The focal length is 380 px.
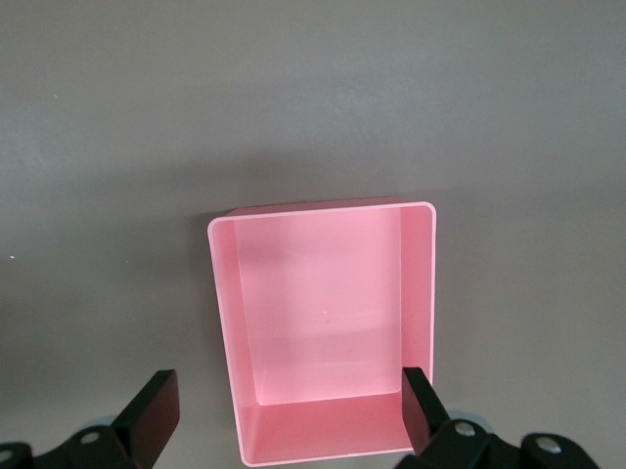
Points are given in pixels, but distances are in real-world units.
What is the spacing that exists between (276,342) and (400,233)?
9.14 inches

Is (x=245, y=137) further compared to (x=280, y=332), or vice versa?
(x=280, y=332)

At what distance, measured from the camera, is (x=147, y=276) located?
50.3 centimetres

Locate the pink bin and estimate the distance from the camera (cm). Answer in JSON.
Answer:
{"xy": [222, 293], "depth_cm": 42.1}

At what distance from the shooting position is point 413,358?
1.664 feet

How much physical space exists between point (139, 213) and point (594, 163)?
600mm

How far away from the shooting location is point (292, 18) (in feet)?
1.428

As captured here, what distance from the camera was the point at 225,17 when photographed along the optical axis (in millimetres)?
431

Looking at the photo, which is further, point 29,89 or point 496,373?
point 496,373

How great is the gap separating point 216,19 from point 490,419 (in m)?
0.687

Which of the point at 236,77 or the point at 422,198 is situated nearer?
the point at 236,77

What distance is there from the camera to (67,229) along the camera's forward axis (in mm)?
481

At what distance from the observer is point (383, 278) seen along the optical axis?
52.2cm

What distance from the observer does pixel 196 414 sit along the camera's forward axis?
0.559 meters

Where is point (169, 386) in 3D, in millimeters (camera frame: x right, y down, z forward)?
(-54, 56, 140)

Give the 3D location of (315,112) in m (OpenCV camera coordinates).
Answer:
(0.000, -0.151, 0.463)

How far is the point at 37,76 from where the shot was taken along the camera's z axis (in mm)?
435

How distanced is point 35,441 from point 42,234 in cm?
31.9
